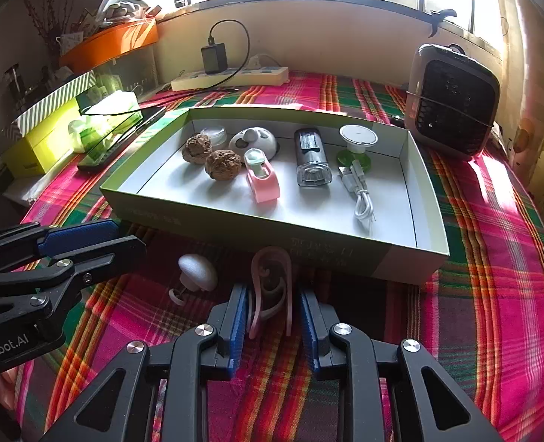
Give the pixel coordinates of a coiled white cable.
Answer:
(361, 198)

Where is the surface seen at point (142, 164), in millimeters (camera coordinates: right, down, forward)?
(-121, -54, 186)

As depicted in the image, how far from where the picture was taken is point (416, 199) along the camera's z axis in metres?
0.154

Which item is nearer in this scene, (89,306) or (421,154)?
(89,306)

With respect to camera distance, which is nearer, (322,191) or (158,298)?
(158,298)

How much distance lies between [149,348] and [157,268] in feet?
0.278

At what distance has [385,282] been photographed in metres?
0.127

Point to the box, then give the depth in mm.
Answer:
(430, 209), 127 mm

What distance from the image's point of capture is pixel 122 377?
0.049 metres

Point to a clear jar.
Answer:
(214,134)

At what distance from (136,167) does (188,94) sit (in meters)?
0.308

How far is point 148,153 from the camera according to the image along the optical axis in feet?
0.629

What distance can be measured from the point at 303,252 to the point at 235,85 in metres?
0.403

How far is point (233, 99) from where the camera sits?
332 millimetres

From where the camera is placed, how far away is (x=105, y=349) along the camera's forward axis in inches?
3.96

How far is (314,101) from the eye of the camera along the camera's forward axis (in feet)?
1.048

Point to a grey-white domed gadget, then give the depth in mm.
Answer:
(253, 138), 198 mm

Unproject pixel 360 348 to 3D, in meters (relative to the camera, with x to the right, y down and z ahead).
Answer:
(0.030, 0.043, 0.065)

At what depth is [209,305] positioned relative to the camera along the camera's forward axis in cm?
12.4

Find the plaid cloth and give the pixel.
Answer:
(496,276)

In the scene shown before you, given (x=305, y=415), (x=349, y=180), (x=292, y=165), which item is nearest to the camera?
(x=305, y=415)

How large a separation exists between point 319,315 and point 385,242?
0.048 metres
